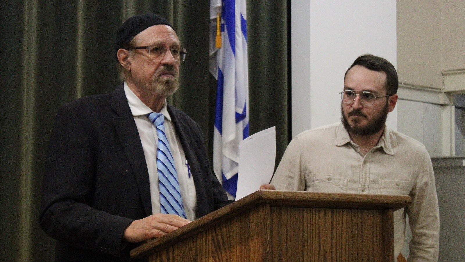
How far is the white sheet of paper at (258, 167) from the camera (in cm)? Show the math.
Endpoints: (275, 126), (235, 200)
True span ≈ 24.3 cm
Span in pixels = √((275 - 235)² + (200 - 126)²) = 84 px
Focal length ≈ 1360 px
Depth = focal length · true span / span in pixels = 1360 · 24.3 / 84 = 393.4 cm
